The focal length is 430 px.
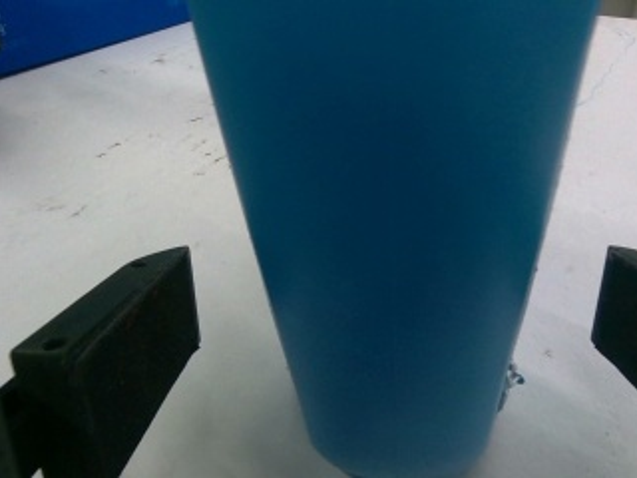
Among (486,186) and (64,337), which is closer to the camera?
(486,186)

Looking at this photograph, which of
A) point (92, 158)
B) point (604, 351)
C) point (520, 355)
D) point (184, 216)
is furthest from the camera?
point (92, 158)

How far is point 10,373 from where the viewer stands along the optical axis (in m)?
0.122

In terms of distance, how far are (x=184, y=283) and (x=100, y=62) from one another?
346 mm

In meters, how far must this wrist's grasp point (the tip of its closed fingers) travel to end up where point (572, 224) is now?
0.084

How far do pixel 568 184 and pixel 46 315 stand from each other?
0.196m

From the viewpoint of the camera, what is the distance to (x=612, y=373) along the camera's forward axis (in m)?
0.105

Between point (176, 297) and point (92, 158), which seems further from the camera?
point (92, 158)

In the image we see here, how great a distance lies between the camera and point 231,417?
11.2cm

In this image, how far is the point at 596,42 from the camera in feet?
0.935

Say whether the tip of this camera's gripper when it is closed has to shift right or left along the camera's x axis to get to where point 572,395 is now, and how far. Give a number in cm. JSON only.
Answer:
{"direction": "right", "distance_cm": 4.5}

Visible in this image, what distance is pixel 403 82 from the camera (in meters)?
0.036

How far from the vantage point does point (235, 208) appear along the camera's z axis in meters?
0.181

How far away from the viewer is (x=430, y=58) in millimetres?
35

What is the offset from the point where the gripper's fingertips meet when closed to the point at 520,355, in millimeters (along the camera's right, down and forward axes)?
(37, 25, 2)

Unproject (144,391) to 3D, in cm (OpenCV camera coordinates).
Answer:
(-2.9, 2.5, 7.4)

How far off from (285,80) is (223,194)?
15.7cm

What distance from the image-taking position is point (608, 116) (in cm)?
20.5

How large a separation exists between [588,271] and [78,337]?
0.453 ft

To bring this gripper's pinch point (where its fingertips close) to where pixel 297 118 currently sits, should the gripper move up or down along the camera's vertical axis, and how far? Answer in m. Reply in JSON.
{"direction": "up", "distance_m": 0.017}

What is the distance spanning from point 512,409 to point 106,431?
8.8 centimetres

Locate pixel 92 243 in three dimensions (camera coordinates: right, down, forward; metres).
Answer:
(-0.086, 0.002, 0.174)

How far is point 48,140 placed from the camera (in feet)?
0.835

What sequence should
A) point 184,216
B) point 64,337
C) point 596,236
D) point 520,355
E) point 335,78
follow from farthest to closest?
point 184,216
point 596,236
point 520,355
point 64,337
point 335,78

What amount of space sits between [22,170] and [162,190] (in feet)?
0.281

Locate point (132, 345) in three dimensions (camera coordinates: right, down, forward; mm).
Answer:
(-29, 17, 72)

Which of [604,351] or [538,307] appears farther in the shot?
[538,307]
